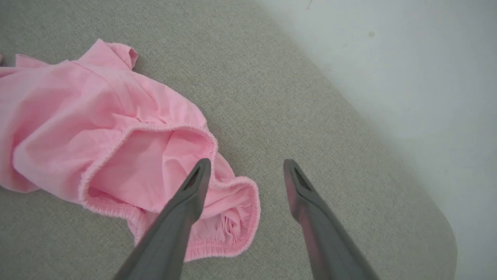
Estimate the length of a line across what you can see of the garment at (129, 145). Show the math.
Actual span ≈ 12.5 cm
Edge pixels: (101, 214), (156, 81)
Apparent span = √((156 − 101)² + (214 − 81)²) = 144 px
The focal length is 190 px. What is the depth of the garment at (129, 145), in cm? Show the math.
Depth = focal length × actual span / apparent span = 190 × 12.5 / 144 = 16.5 cm
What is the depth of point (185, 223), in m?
0.07
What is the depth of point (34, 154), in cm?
13.7
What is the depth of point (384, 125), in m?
0.41
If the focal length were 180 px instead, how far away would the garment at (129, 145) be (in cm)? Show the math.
Depth = focal length × actual span / apparent span = 180 × 12.5 / 144 = 15.6 cm
